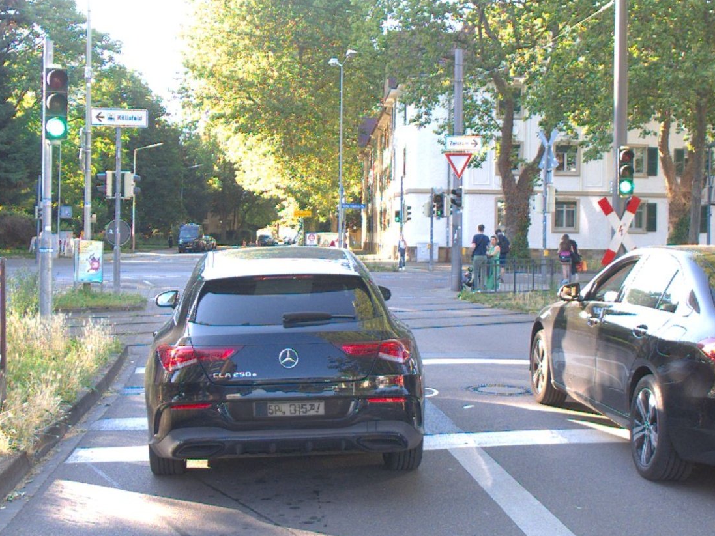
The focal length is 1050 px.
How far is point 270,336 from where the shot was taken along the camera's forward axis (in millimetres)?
6008

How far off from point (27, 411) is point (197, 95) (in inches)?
2364

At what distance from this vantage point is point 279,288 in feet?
20.3

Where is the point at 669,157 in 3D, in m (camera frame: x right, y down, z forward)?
(14.27, -4.85, 49.06)

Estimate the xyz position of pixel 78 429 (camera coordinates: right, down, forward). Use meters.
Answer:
(-2.28, 1.26, 8.54)

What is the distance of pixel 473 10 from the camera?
47533 millimetres

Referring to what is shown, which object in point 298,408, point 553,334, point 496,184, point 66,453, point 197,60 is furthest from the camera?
point 197,60

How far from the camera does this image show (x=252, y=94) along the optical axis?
61.8 metres

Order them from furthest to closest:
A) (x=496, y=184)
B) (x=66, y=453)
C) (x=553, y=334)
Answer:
(x=496, y=184) → (x=553, y=334) → (x=66, y=453)

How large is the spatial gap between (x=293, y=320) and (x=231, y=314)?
0.37 meters

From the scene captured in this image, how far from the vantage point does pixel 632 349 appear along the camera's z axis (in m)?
7.37

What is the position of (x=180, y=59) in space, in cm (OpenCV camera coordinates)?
(-1189, -1333, 6967)

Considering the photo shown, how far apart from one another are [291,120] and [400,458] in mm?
56676

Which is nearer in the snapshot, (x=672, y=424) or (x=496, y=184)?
(x=672, y=424)

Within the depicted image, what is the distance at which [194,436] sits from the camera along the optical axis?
19.3 feet

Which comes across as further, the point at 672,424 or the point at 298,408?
the point at 672,424

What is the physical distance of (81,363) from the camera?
10.4 m

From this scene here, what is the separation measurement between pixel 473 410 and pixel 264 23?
54577 millimetres

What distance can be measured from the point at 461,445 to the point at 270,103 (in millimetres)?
56770

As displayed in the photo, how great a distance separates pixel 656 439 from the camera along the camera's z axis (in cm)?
691

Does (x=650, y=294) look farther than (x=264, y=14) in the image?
No

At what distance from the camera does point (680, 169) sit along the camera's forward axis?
198ft

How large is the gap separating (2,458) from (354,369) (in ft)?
7.98
